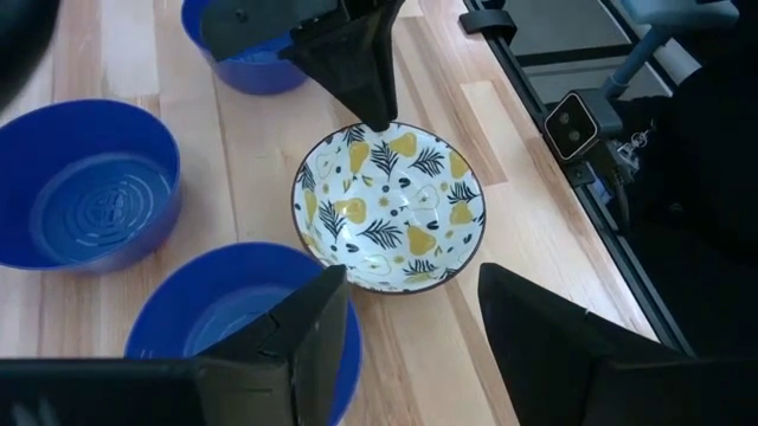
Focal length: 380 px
<question>What's the approach-axis offset to the pear-print bowl at (387,197) from the fingertips?</question>
<answer>around 16.9 cm</answer>
<question>Sideways, where's the pear-print bowl at (387,197) compared to the fingertips?</question>
<answer>0.6 cm left</answer>
<question>So how far away from us is the blue bowl at (90,199) in this picture?</question>
<answer>around 27.0 cm</answer>
<question>State whether the blue bowl at (90,199) appears left or right of the gripper.</question>
<answer>left</answer>
